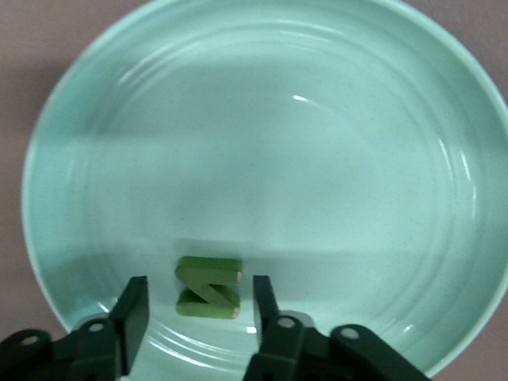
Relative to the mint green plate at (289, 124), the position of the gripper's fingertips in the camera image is lower.
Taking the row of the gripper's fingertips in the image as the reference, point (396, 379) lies below it.
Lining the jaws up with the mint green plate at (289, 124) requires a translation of 2 inches to the right and 3 inches up.
